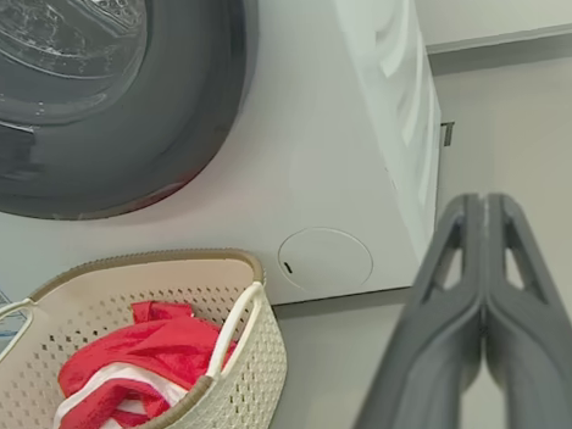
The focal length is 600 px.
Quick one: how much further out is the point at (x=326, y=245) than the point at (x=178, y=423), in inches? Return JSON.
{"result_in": 5.4}
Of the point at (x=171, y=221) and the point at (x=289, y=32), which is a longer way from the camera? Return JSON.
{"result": "point at (x=171, y=221)"}
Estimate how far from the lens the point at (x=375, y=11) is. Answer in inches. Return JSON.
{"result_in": 23.1}
